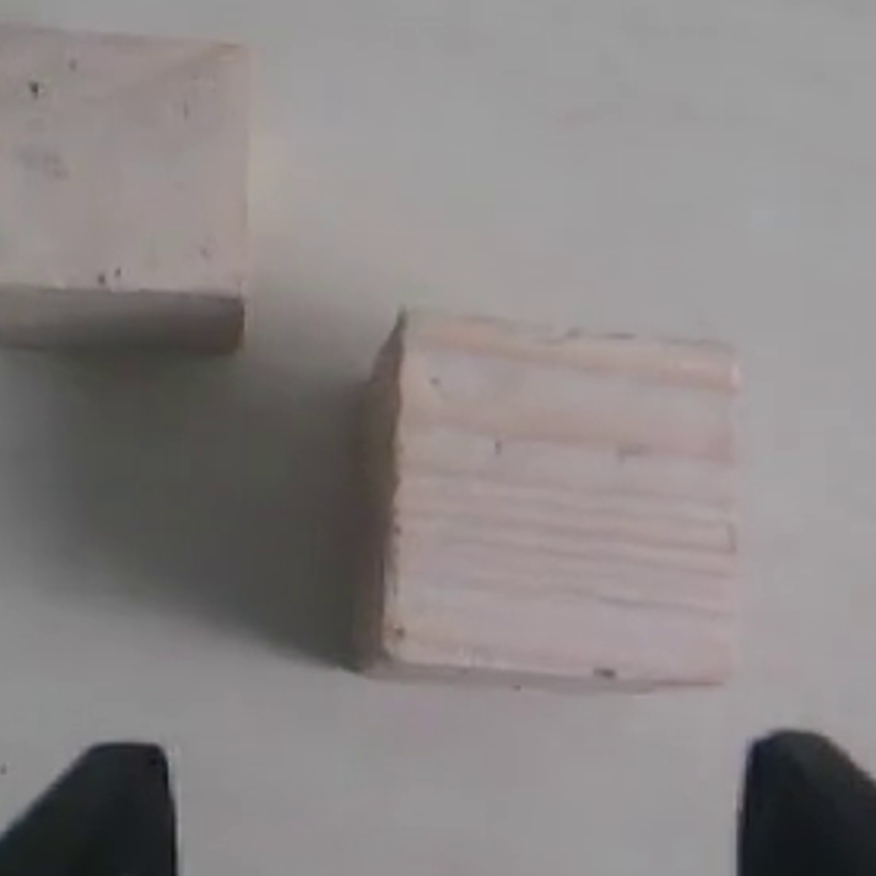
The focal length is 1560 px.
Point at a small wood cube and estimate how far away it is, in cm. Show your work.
Location: (553, 531)
Opposite edges: (545, 685), (557, 333)
Apparent size = sqrt((557 - 545)^2 + (685 - 333)^2) = 352 px
Real size: about 5.0 cm
Distance = focal length * real size / apparent size = 1560 * 5.0 / 352 = 22.2 cm
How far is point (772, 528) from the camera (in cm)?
27.7
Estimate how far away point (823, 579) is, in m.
0.276
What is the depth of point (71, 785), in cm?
10.8
